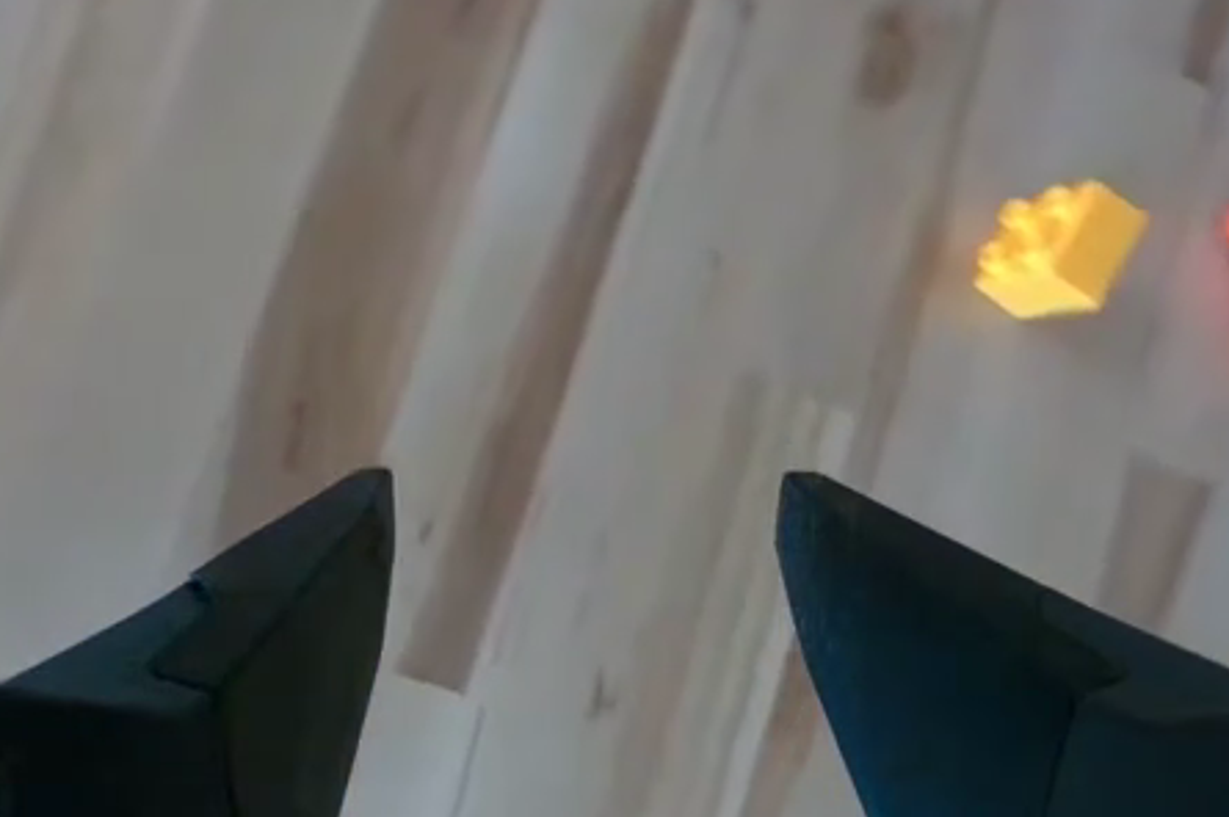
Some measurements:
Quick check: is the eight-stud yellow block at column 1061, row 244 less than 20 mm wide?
no

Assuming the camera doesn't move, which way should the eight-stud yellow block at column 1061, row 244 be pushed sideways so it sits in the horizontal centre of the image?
left

